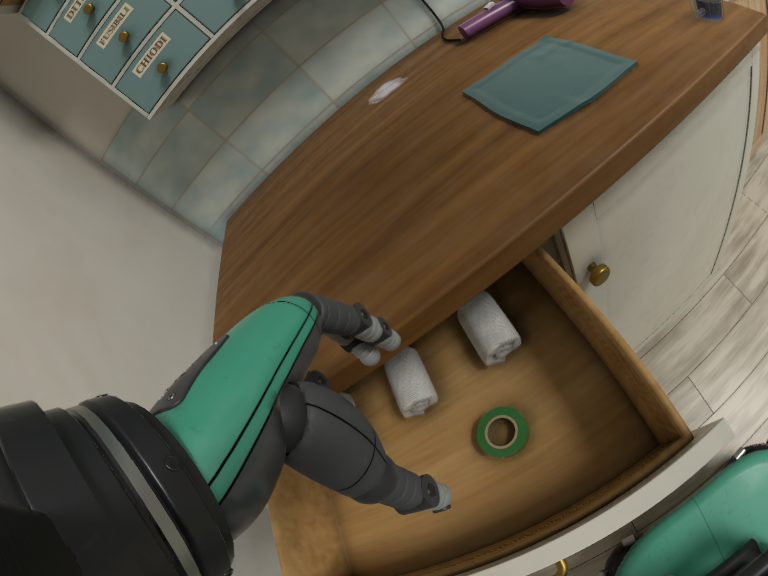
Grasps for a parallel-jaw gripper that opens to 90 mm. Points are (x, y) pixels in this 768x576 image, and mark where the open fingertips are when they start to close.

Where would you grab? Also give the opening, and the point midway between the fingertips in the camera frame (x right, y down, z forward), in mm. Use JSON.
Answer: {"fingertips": [[492, 464], [516, 400]], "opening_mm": 84, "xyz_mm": [146, 174, 358]}

